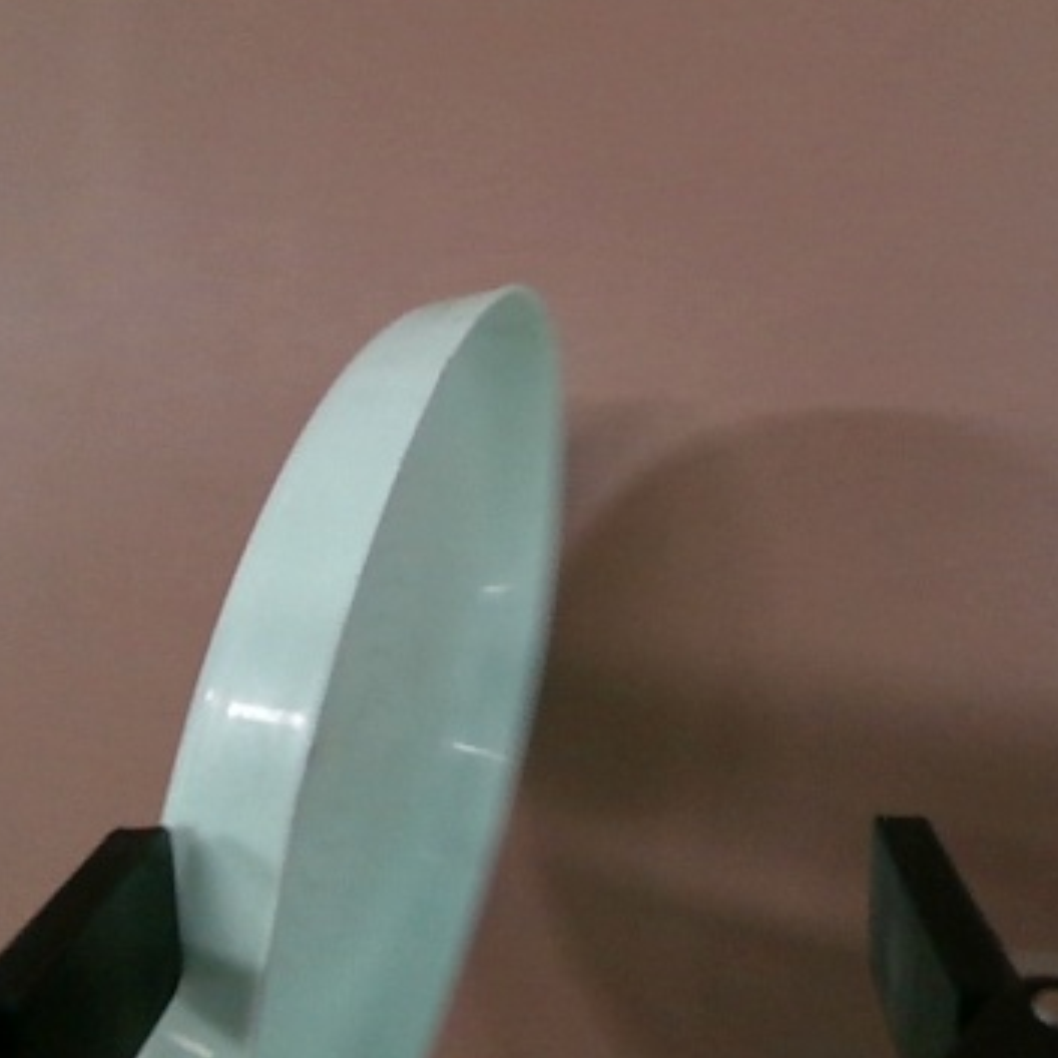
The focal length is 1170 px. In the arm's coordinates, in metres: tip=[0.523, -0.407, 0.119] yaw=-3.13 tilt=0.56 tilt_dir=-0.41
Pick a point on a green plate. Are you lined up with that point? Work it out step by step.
Green plate: pixel (371, 719)
Going straight down, the gripper lands at: (818, 724)
Offset right in the image ~ -0.069 m
Offset up in the image ~ 0.007 m
Image right, in the arm's axes = (cos(yaw), sin(yaw)) = (cos(-3.13), sin(-3.13)) = (-1.000, -0.012)
Image up, in the arm's axes = (-sin(yaw), cos(yaw)) = (0.012, -1.000)
Move = offset right * image right + offset up * image up = -0.069 * (-1.000, -0.012) + 0.007 * (0.012, -1.000) = (0.069, -0.006) m
New position = tip + move = (0.523, -0.407) + (0.069, -0.006) = (0.592, -0.413) m
Distance to move = sqrt(0.069**2 + (-0.006)**2) = 0.069 m
Lined up (within 0.02 m)? 0.069 >= 0.02, so no
